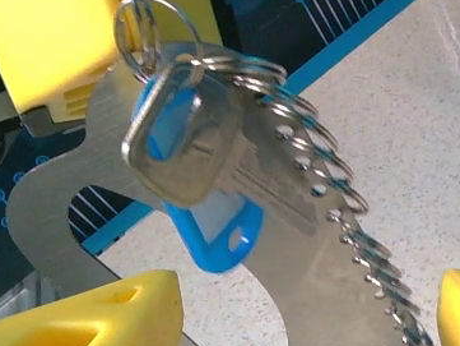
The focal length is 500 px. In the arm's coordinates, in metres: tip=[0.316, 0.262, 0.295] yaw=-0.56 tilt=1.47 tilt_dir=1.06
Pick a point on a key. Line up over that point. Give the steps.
Key: pixel (187, 150)
Going straight down, the gripper lands: below the image
Gap right in the image ~ -0.012 m
Gap up in the image ~ 0.019 m
Image right, in the arm's axes = (cos(yaw), sin(yaw)) = (cos(-0.56), sin(-0.56)) = (0.847, -0.531)
Image up, in the arm's axes = (-sin(yaw), cos(yaw)) = (0.531, 0.847)
Move = gap right * image right + gap up * image up = -0.012 * (0.847, -0.531) + 0.019 * (0.531, 0.847) = (0.000, 0.022) m
New position = tip + move = (0.316, 0.262) + (0.000, 0.022) = (0.316, 0.284) m
Distance to move = sqrt(0.000**2 + 0.022**2) = 0.022 m
Already lined up (within 0.02 m)? 0.022 >= 0.02, so no
